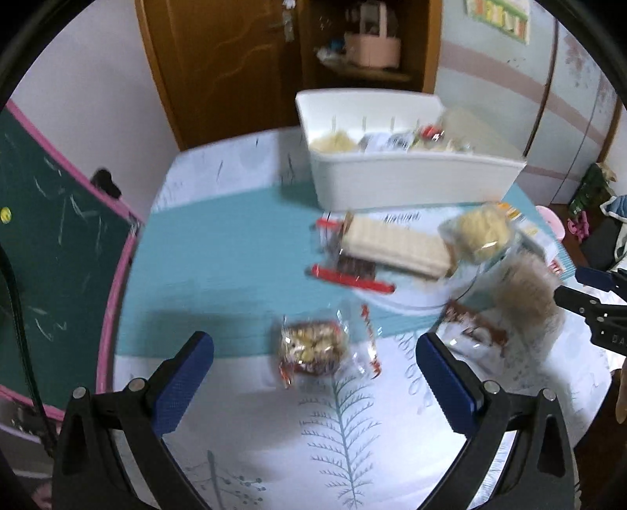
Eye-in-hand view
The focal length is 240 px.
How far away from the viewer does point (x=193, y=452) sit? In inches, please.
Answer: 5.6
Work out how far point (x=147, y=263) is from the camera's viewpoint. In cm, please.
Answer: 26.1
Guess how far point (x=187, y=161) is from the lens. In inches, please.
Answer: 15.7
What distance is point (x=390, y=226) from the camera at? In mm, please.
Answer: 243
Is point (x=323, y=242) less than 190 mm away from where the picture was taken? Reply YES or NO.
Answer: NO
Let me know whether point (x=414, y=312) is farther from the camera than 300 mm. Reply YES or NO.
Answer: NO
